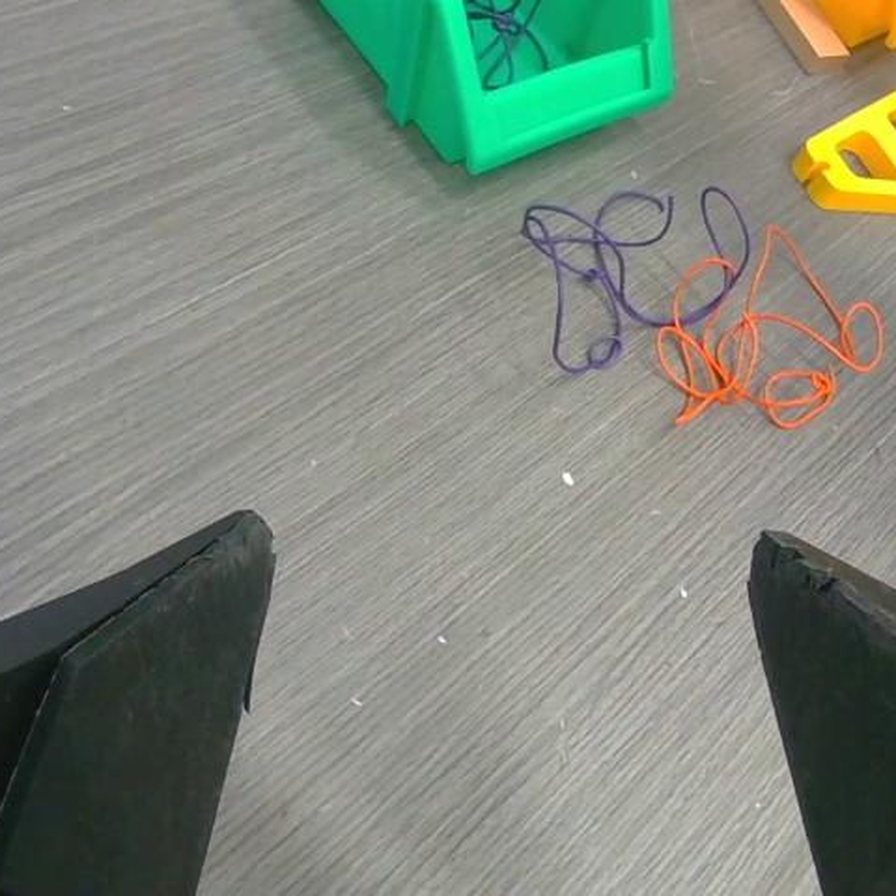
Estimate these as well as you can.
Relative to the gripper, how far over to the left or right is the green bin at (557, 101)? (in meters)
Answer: Right: 0.017 meters
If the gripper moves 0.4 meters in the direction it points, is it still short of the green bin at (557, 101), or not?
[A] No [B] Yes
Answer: A
